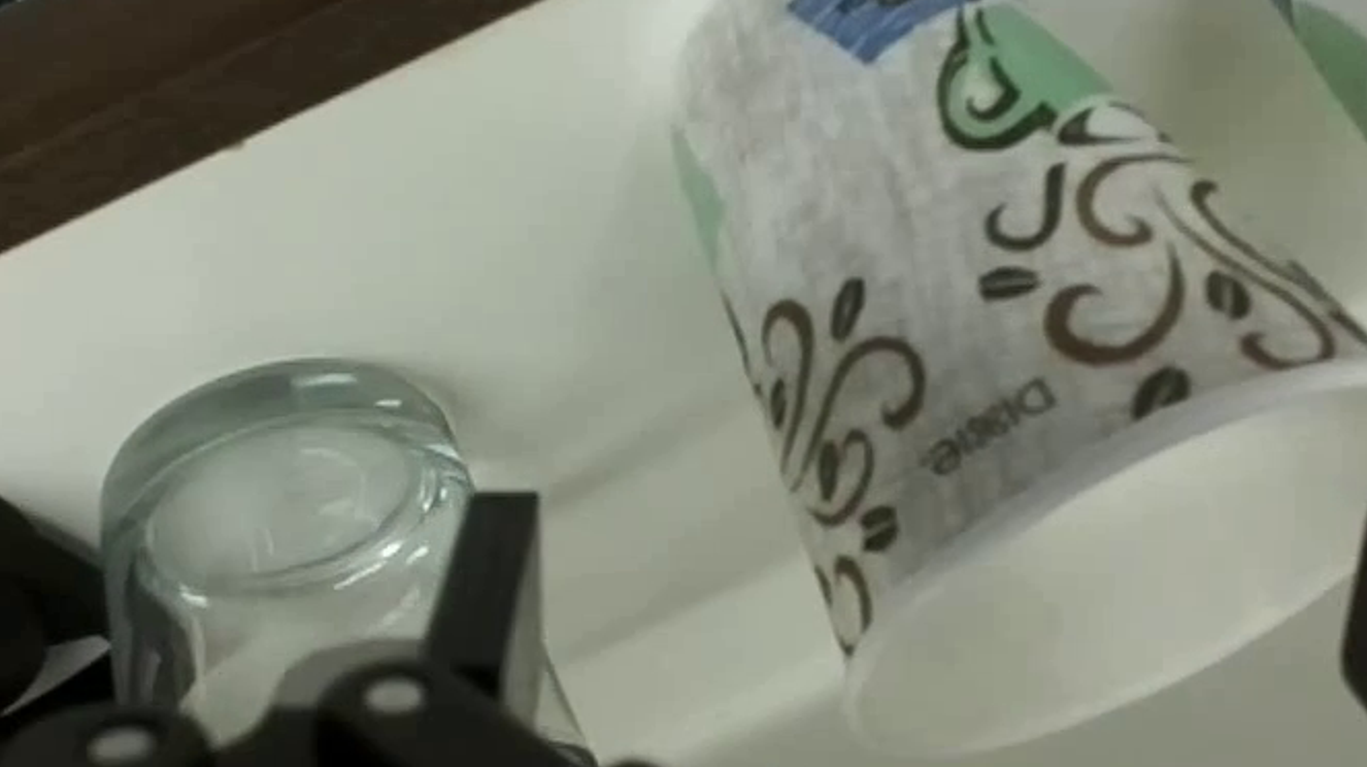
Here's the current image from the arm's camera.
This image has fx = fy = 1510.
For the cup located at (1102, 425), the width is 7.2 centimetres.
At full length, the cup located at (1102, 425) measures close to 11.7 centimetres.
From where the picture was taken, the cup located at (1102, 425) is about 17.2 centimetres away.
